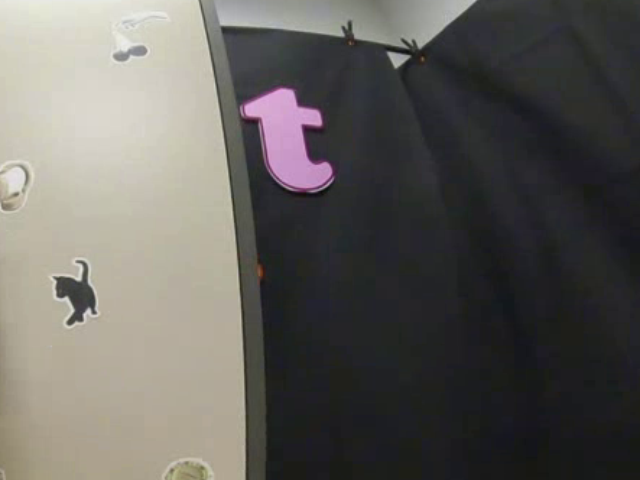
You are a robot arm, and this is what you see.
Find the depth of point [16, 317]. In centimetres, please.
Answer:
29.2 cm
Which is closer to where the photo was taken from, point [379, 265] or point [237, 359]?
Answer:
point [237, 359]
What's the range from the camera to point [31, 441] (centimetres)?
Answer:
27.0 cm
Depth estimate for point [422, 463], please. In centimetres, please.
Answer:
85.5 cm
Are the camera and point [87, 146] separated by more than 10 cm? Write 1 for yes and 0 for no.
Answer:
1
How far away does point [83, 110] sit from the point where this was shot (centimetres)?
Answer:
36.5 cm
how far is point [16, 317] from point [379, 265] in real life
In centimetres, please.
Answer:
75.7 cm
